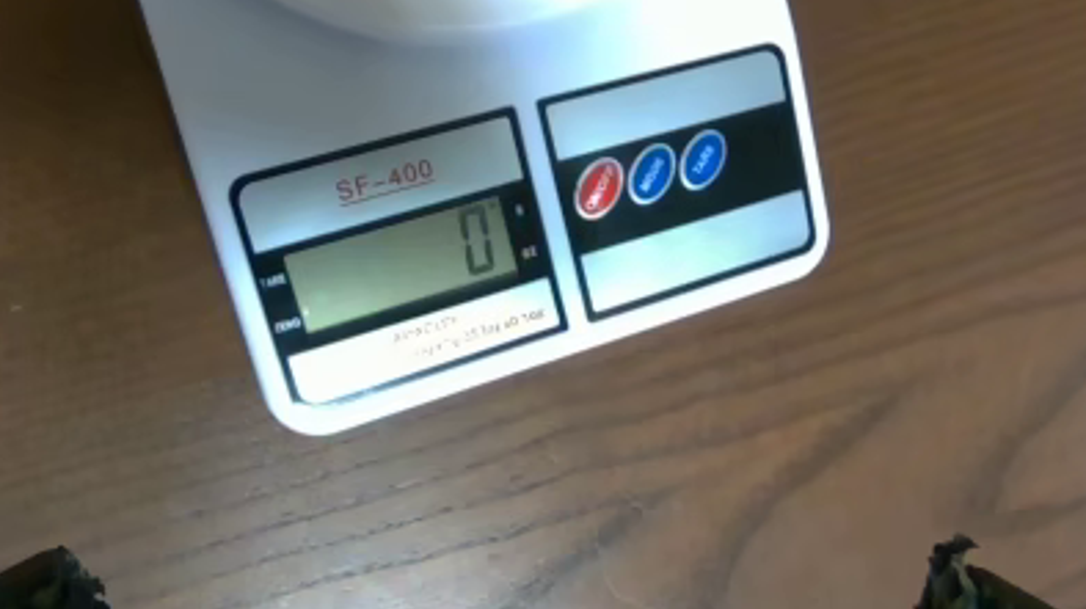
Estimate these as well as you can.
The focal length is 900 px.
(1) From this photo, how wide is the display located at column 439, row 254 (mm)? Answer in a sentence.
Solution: It measures about 18 millimetres.
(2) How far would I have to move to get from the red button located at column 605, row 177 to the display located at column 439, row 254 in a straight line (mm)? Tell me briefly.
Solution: Somewhere around 45 millimetres.
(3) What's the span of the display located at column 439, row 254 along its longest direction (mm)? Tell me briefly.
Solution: Around 51 millimetres, longest side.
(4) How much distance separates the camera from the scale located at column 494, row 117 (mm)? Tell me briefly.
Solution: Roughly 209 millimetres.
